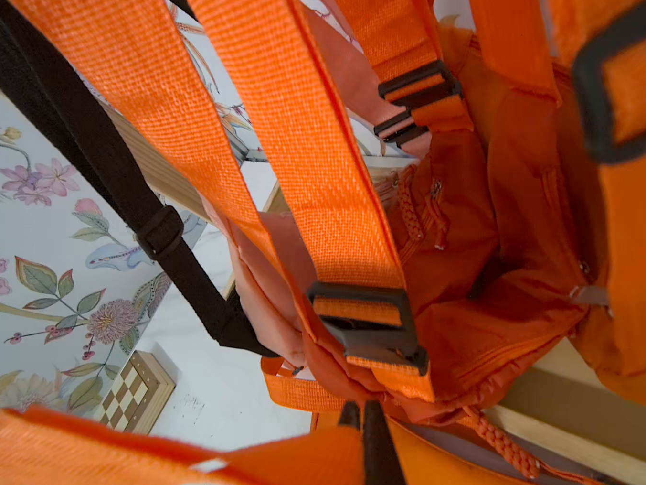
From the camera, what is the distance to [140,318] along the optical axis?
779 mm

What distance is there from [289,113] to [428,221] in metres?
0.25

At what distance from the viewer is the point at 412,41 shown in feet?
0.57

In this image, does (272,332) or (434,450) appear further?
(434,450)

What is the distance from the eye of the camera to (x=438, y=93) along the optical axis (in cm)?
20.3

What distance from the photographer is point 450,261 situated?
28.2cm

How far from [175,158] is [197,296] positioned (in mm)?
125

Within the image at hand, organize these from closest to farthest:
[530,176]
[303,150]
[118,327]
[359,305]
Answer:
[303,150] < [359,305] < [530,176] < [118,327]

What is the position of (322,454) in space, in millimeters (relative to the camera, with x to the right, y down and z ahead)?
(0, 45, 74)

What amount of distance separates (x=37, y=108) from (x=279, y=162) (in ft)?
0.46

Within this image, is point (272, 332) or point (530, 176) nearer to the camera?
point (530, 176)

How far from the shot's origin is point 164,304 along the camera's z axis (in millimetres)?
699

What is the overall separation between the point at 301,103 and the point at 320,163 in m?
0.02

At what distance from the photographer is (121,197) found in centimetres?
18.8

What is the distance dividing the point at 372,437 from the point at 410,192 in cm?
26.7

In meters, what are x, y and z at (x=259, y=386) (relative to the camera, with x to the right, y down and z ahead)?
(-0.084, 0.186, 0.460)

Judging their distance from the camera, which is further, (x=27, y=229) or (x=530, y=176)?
(x=27, y=229)

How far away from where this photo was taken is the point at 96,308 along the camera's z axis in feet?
2.36

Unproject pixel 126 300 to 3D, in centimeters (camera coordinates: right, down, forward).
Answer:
(-41.9, 11.8, 75.4)

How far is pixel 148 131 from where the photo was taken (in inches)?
4.59

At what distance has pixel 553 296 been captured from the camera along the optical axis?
209 mm

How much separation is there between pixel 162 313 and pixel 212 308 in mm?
523

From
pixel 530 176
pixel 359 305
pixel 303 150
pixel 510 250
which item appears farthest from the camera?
pixel 510 250
